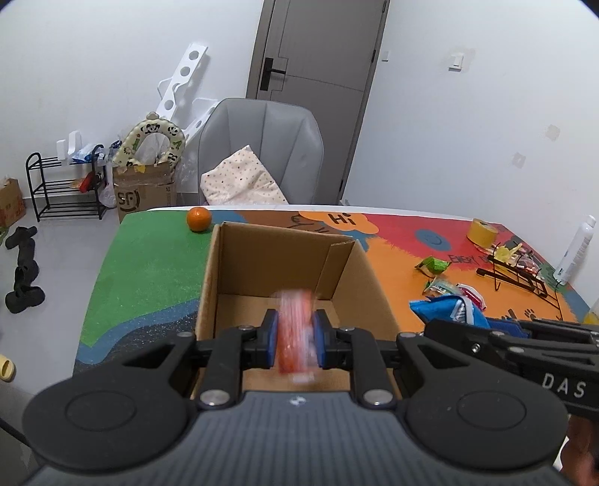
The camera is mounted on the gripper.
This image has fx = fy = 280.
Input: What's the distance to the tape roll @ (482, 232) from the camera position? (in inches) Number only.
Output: 23.8
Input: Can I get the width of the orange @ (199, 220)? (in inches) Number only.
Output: 1.8
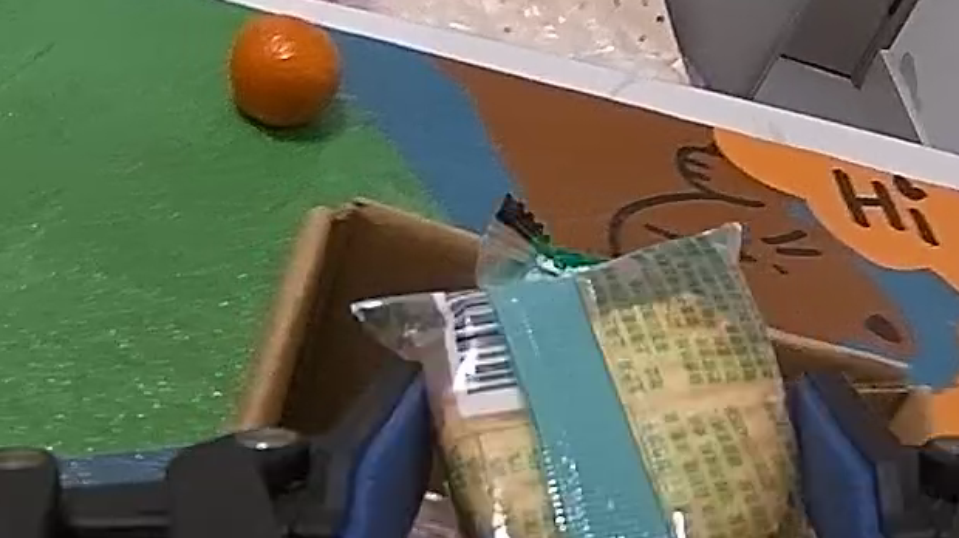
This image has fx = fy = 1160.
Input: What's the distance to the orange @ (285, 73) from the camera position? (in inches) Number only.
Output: 16.4
